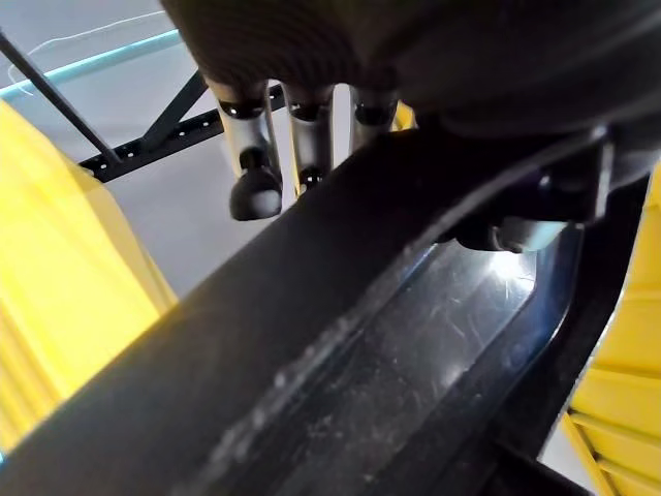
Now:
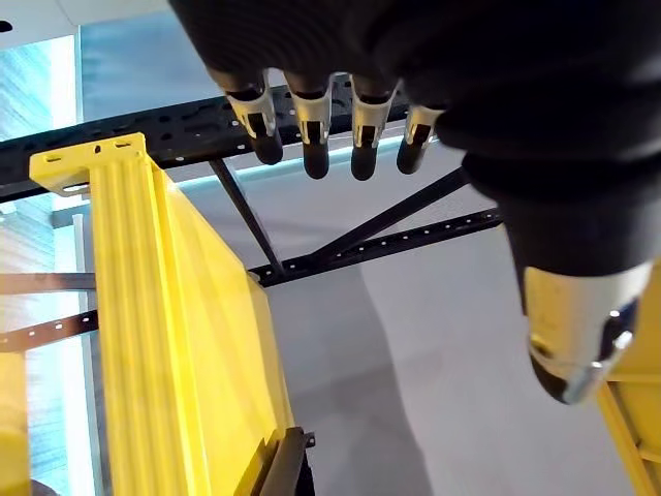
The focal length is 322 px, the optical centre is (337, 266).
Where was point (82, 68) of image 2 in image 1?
out of view
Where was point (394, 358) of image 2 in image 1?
hidden
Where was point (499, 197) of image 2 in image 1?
on the gripper
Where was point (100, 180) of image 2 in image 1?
out of view
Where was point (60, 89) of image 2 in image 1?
out of view
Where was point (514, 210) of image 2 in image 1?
on the gripper
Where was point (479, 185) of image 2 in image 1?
on the gripper
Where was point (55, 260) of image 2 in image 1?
out of view
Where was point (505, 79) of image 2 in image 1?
on the gripper
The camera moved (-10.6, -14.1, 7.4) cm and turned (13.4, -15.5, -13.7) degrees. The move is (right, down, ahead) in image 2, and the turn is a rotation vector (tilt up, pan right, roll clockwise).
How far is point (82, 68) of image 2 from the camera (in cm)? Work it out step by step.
Match in image 1: out of view, so can't triangulate
Depth by eye ≈ 108.3 cm
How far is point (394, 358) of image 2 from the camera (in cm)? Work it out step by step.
Match in image 1: hidden, so can't triangulate
Depth by eye ≈ 89.7 cm
